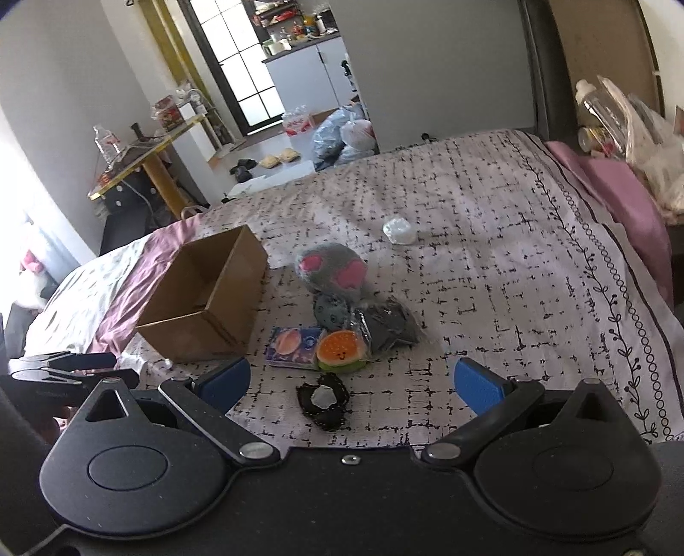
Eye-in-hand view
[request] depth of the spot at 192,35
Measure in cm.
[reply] 230.9 cm or so.
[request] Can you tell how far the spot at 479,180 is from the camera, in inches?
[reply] 21.7 in from the camera.
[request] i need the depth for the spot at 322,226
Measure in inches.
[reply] Roughly 24.7 in from the viewpoint.
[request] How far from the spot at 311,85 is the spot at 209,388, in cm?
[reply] The distance is about 296.4 cm.
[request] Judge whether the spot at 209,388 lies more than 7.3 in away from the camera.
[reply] no
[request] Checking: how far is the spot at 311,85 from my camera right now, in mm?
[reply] It's about 2445 mm away.
